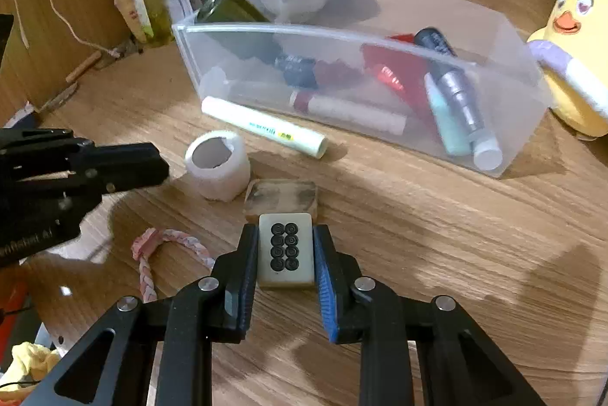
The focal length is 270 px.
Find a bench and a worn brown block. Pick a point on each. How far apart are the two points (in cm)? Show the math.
Bench: at (439, 261), depth ≈ 11.7 cm
Worn brown block: at (281, 195), depth ≈ 14.4 cm
Gap in the image plane ≈ 9.0 cm
Depth gap = 14.4 - 11.7 = 2.7 cm
Total distance = √(gap in the image plane² + depth gap²) = √(9.0² + 2.7²) = 9.4 cm
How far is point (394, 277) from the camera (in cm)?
11.7
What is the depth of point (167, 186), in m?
0.173
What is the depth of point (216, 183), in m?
0.144
